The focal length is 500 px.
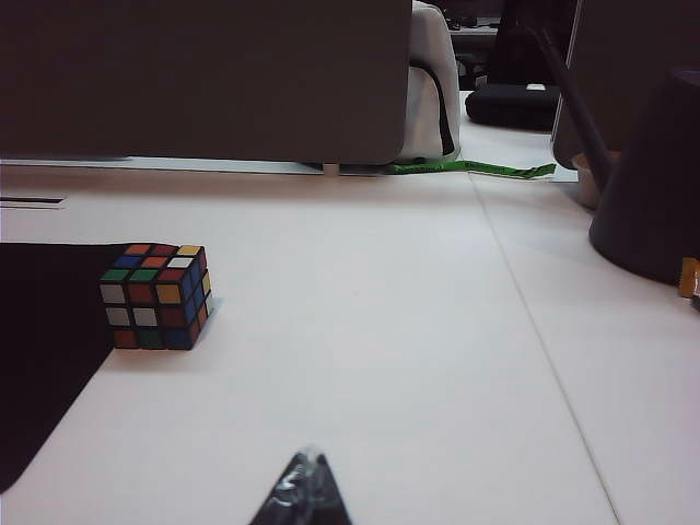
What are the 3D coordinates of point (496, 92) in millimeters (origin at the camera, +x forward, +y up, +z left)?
(1026, 347, -287)

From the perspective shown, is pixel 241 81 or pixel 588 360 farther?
pixel 241 81

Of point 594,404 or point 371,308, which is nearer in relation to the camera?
point 594,404

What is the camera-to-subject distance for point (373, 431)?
302mm

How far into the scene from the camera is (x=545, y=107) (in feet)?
3.071

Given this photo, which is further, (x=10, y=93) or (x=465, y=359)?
(x=10, y=93)

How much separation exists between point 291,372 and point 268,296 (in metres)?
0.101

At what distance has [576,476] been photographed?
276 millimetres

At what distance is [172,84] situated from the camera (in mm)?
656

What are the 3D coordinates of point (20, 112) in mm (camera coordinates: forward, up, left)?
(687, 205, 463)

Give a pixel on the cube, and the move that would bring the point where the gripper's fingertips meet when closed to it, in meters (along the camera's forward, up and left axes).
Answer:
(156, 296), offset (0.250, 0.012, 0.129)

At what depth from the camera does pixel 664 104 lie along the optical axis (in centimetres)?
44.3

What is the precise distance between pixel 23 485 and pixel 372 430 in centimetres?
19.3

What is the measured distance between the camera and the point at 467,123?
100.8 centimetres

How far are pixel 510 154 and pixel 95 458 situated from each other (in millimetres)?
725

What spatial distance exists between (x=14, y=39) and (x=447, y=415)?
706mm

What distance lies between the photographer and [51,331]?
0.381 meters

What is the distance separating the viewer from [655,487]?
0.271 metres
